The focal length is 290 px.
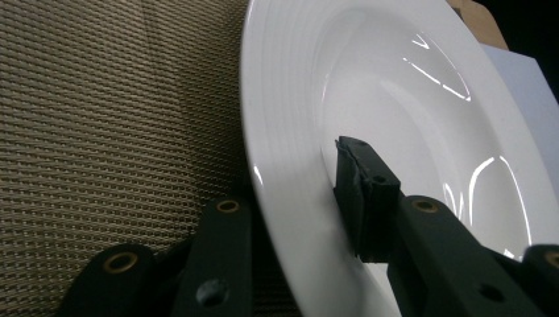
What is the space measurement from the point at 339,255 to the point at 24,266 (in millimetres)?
79

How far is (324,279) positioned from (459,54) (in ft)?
0.561

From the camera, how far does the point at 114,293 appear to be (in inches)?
1.97

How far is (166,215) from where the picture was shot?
0.299 ft

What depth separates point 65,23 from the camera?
0.093 m

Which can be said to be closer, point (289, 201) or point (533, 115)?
point (289, 201)

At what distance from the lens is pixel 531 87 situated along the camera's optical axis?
1.155 ft

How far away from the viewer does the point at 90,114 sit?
0.291ft

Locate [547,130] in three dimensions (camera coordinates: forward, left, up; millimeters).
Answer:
(330, -312, 33)

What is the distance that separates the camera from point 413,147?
6.59 inches

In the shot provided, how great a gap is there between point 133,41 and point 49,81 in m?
0.031

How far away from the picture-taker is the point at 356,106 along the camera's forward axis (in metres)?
0.146

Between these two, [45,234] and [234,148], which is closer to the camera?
[45,234]

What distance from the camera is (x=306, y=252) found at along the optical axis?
0.225ft

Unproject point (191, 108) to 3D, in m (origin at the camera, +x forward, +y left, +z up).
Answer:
(0.107, 0.033, 0.019)

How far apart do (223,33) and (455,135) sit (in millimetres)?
150

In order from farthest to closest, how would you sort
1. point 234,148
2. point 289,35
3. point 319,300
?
1. point 234,148
2. point 289,35
3. point 319,300
